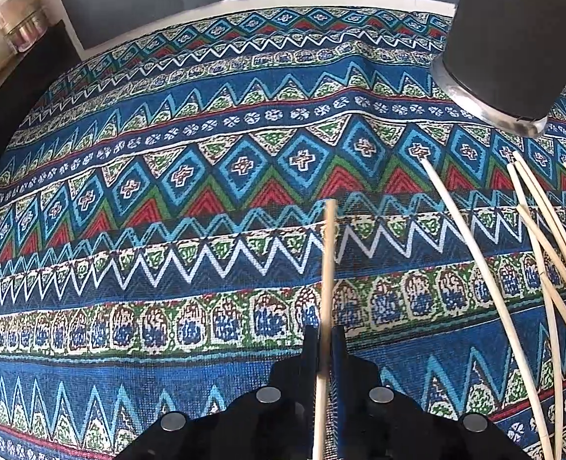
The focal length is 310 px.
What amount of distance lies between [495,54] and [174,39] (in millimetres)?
312

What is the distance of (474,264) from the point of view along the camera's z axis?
0.135 m

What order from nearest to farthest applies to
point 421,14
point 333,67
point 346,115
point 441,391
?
point 441,391
point 346,115
point 333,67
point 421,14

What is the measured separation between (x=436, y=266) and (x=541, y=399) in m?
0.097

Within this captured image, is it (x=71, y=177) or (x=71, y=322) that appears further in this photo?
(x=71, y=177)

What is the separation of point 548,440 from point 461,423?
4.23 inches

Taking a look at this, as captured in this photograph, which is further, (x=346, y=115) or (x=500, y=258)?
(x=346, y=115)

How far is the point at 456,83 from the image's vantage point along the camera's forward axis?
0.193 metres

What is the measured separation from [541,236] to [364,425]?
0.151 m

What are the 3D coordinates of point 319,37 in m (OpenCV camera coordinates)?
(0.028, -0.185, 0.249)

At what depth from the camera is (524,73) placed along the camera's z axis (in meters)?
0.142

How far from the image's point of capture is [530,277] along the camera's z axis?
0.128 metres

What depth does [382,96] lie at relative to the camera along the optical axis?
200 millimetres

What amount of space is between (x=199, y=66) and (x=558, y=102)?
0.366 m

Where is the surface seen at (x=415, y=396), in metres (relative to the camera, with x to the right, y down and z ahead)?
(0.056, 0.072, 0.109)

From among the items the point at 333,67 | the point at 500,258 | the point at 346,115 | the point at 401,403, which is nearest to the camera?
the point at 401,403

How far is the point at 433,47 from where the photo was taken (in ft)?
0.796

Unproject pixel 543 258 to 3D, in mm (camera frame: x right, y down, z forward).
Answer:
(152, 13, 131)

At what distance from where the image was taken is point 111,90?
0.815ft

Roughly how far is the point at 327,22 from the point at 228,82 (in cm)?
14.3

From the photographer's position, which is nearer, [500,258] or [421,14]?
[500,258]

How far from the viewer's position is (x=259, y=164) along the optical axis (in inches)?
6.90

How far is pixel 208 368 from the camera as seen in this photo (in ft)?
0.407
